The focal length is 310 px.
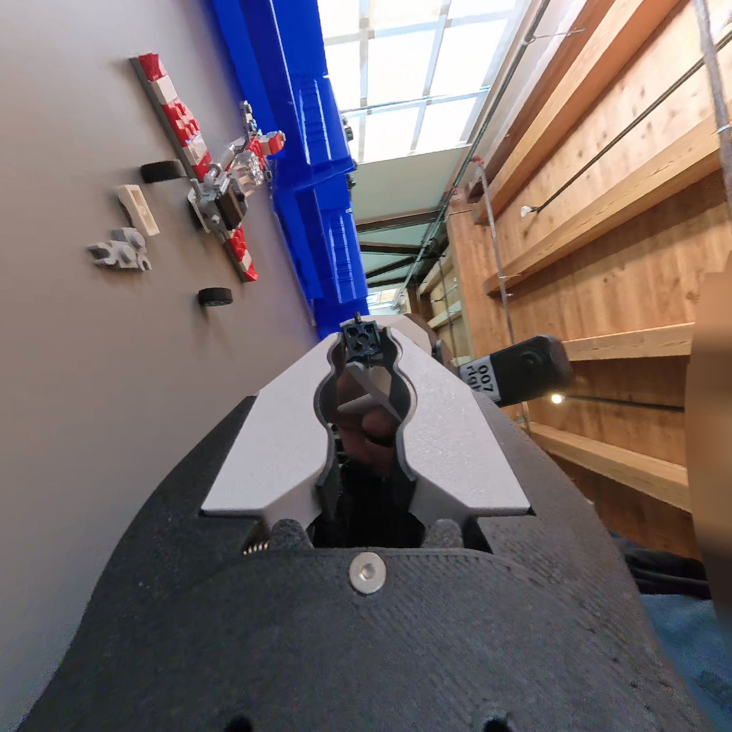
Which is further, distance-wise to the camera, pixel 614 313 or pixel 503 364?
pixel 614 313

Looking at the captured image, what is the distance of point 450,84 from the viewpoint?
10.621 feet

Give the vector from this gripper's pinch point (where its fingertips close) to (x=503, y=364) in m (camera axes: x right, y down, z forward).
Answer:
(0.111, 0.015, 0.096)

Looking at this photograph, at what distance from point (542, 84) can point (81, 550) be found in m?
4.66

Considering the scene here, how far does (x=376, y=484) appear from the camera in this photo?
0.26m

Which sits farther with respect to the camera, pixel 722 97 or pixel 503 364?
pixel 722 97

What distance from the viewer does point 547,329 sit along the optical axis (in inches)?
164.36

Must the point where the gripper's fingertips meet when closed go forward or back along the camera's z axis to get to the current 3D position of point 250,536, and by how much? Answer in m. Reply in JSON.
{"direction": "back", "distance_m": 0.093}

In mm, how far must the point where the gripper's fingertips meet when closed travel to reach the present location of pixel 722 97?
2666

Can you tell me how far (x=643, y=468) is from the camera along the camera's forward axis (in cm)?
275.7

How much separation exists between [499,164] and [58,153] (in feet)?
17.77

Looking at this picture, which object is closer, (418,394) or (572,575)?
(572,575)

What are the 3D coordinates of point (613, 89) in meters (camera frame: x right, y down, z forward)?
(2.175, -2.433, 2.697)

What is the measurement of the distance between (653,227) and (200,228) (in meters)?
3.61

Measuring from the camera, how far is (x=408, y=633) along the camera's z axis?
0.144 ft

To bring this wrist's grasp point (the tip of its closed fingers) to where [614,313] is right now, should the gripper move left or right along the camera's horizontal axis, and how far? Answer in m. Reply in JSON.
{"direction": "right", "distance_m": 2.494}

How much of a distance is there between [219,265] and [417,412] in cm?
15.3

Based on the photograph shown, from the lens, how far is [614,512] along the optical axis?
353.4 centimetres

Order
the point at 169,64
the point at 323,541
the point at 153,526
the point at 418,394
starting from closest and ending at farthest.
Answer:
the point at 153,526 < the point at 418,394 < the point at 169,64 < the point at 323,541

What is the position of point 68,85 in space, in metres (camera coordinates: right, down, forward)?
(-0.089, -0.084, 0.092)

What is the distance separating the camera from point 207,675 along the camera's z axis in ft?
0.13

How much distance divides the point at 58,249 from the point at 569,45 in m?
4.41

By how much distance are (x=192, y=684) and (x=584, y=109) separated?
14.664ft

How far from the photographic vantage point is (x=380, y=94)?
3207 mm

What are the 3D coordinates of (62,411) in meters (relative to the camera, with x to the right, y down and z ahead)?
(-0.072, 0.011, 0.073)

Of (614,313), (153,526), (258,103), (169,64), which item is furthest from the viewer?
(614,313)

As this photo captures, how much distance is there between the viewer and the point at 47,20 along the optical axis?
0.09m
